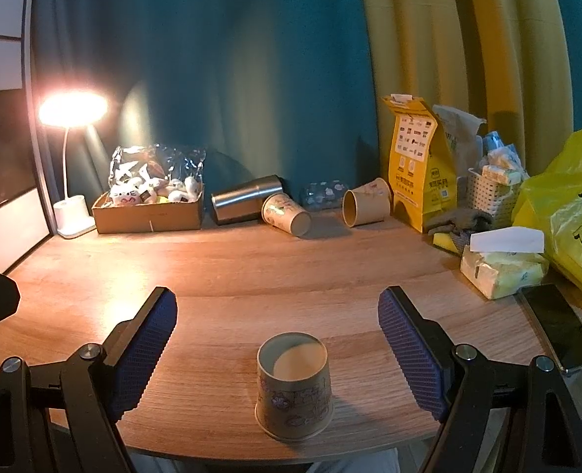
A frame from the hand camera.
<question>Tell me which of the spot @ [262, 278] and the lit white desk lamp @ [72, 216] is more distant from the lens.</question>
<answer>The lit white desk lamp.</answer>
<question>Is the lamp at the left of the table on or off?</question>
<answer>Switched on</answer>
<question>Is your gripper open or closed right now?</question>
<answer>Wide open</answer>
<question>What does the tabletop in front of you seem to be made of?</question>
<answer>It seems to be made of wood, or something with a wood-grain finish.</answer>
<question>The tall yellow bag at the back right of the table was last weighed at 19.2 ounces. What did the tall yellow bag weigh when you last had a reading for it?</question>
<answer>The tall yellow bag weighed 19.2 ounces.</answer>
